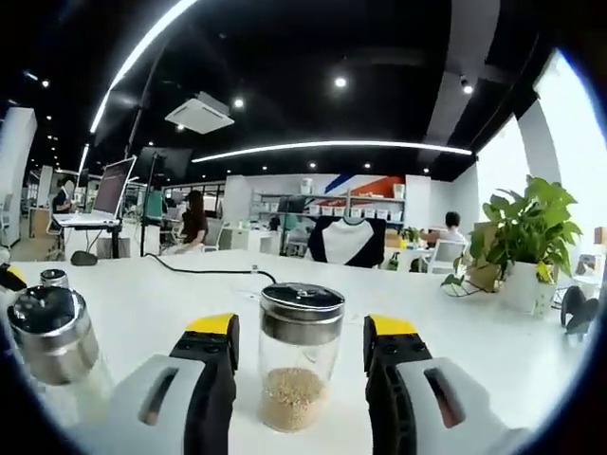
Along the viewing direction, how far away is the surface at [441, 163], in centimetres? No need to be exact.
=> about 384 centimetres
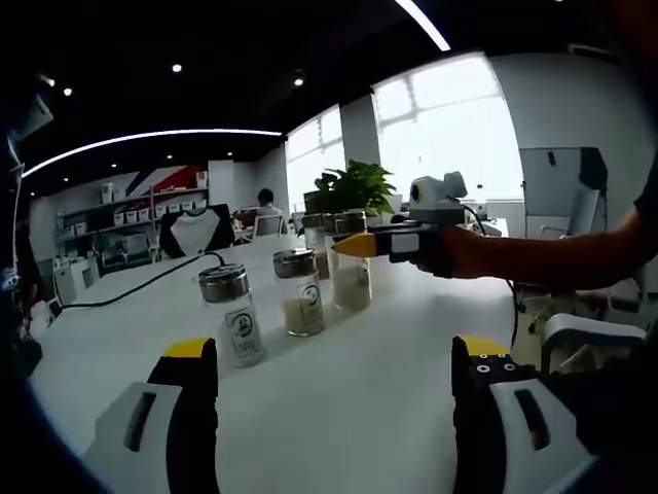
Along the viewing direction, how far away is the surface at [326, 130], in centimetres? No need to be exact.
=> about 326 centimetres
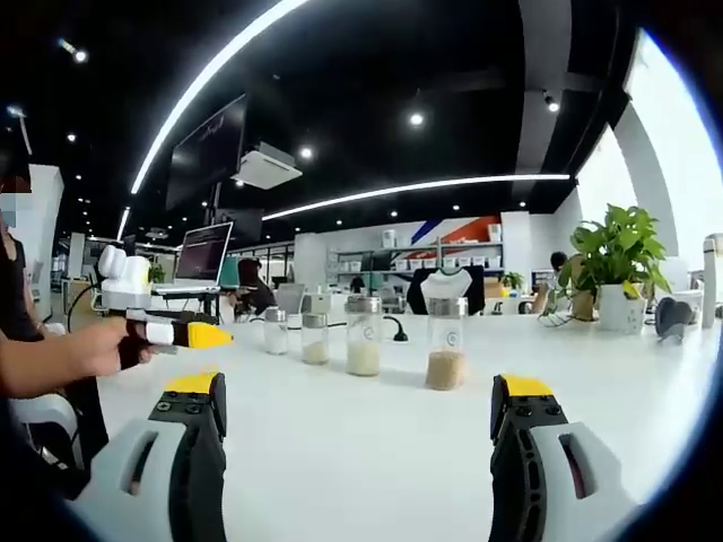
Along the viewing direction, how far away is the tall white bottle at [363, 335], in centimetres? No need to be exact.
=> about 34 centimetres
